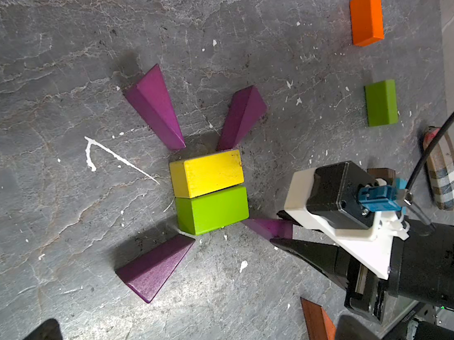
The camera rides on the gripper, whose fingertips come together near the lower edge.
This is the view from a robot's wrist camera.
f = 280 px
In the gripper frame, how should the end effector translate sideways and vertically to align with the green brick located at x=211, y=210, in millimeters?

Move the gripper 12 millimeters right and 37 millimeters down.

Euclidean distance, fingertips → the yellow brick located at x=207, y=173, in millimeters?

Around 148 millimeters, I'd say.

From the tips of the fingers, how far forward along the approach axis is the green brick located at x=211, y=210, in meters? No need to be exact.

Roughly 0.14 meters ahead of the tips.

